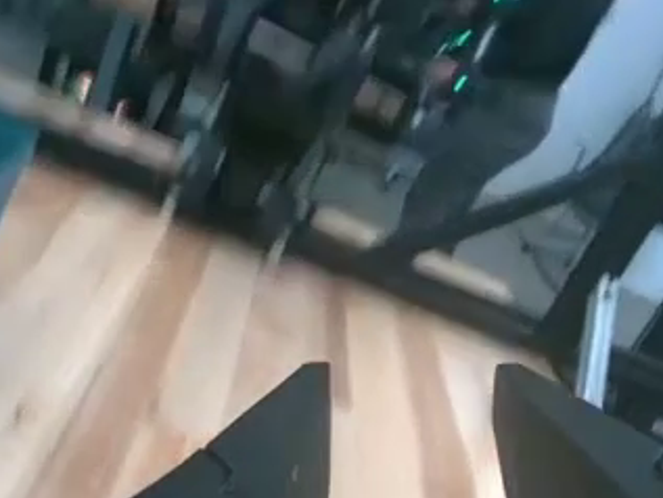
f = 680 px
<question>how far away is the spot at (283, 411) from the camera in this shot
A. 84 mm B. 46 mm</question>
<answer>A.</answer>
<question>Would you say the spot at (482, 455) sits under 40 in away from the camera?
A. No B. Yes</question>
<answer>B.</answer>
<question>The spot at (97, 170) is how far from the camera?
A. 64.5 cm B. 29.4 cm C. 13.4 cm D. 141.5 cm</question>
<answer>A.</answer>
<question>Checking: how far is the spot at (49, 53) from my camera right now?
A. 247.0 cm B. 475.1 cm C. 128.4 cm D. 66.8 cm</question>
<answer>A.</answer>
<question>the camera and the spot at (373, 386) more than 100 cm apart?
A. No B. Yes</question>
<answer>A.</answer>
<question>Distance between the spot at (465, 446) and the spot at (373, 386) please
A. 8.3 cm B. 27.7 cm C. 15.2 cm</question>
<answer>A.</answer>
